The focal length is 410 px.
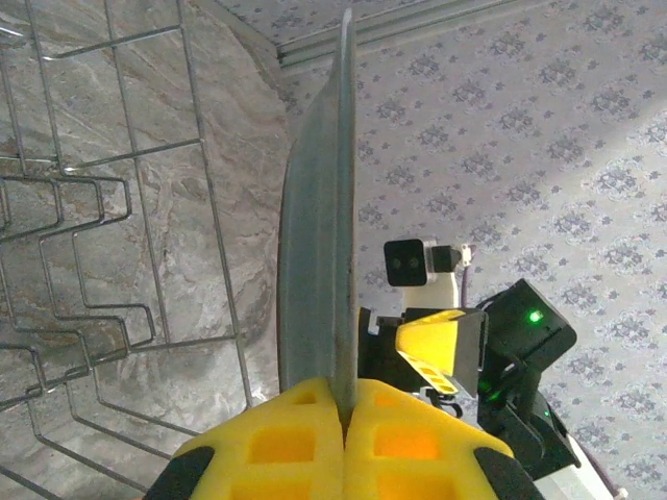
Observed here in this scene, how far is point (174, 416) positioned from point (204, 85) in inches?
14.29

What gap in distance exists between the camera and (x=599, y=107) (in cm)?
60.6

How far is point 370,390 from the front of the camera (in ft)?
0.27

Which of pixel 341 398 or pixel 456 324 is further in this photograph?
pixel 456 324

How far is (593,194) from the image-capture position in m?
0.62

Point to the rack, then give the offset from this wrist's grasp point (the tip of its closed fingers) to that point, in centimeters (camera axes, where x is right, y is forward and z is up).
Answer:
(95,261), offset (-19.5, 23.0, 2.6)

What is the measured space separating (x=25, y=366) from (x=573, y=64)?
748 millimetres

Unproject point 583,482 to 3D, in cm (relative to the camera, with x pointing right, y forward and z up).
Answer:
(21.0, 34.7, -19.9)

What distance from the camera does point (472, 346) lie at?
274 mm

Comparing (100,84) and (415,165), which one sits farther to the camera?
(415,165)

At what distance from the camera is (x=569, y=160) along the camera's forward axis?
2.061 feet

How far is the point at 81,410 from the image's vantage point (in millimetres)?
299

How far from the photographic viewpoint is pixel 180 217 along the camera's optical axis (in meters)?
0.42

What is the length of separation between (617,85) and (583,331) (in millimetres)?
379

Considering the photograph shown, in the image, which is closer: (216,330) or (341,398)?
(341,398)

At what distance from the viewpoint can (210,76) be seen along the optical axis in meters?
0.49

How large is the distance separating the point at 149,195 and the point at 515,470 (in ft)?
1.29

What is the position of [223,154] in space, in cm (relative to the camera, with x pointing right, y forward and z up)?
(-14.1, 50.1, 11.8)
